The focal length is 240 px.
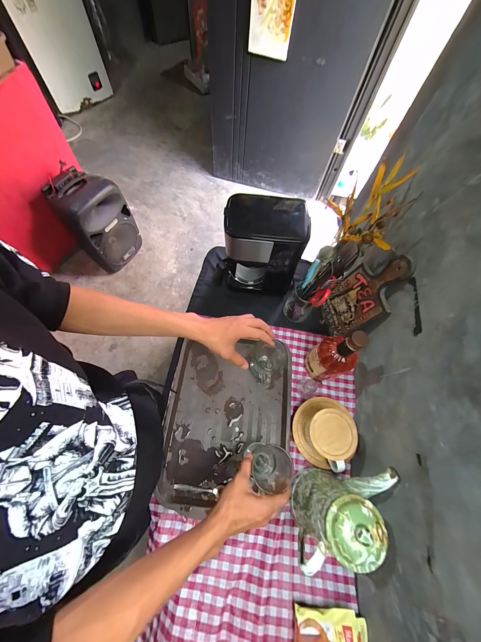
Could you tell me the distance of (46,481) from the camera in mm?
246

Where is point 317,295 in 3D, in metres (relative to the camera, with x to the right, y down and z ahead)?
(0.178, -0.059, 0.559)

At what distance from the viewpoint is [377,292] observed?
21.81 inches

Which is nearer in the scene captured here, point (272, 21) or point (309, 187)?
point (272, 21)

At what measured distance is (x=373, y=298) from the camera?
0.565 meters

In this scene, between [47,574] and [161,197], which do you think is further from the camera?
[161,197]

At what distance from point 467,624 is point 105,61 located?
258.6cm

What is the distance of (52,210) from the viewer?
109.0 centimetres

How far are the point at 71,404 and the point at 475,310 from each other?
0.536 m

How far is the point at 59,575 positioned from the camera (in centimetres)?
24.6

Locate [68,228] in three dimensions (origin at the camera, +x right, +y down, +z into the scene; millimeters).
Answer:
(-843, -452, 1180)

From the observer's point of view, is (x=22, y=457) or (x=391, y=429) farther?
(x=391, y=429)

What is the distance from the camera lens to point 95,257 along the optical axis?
1334 mm

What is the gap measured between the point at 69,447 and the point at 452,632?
0.507 metres

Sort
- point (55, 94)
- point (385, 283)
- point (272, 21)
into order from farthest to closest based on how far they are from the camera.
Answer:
point (55, 94)
point (272, 21)
point (385, 283)

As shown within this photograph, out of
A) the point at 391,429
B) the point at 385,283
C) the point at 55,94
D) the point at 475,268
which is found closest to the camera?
the point at 475,268

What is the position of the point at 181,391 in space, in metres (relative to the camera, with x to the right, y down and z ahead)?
(-0.153, 0.182, 0.623)

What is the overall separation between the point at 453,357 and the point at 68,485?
53.8 centimetres

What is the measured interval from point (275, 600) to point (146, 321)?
57.5cm

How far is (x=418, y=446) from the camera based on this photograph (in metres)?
0.400

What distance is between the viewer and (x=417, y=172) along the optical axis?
1.750 feet

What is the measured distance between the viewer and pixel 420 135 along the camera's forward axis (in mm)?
561

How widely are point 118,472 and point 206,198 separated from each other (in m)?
1.763
